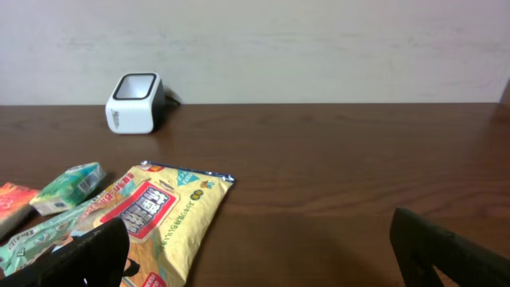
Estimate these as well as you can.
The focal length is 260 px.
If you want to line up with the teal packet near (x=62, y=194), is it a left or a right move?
left
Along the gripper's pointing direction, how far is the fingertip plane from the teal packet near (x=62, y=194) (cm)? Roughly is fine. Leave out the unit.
18
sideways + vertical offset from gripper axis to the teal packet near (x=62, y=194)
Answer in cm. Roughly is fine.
left by 23 and down by 11
